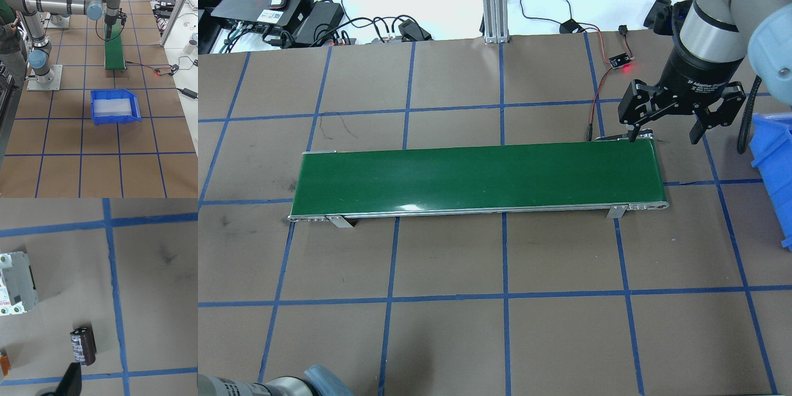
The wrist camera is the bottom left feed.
- From the tips of the fingers, how far is it to the capacitor @ (83, 345)? Tell me briefly.
- 134 mm, roughly.
- Compute the x-y correction (gripper frame, no approach) needed to point the gripper at the white-grey circuit breaker @ (12, 284). Tell me briefly.
- Translate 144 mm left and 65 mm up.
- What forward advance puts the fingertips level with the white-grey circuit breaker @ (12, 284)? Tell me briefly.
- 75 mm or so.
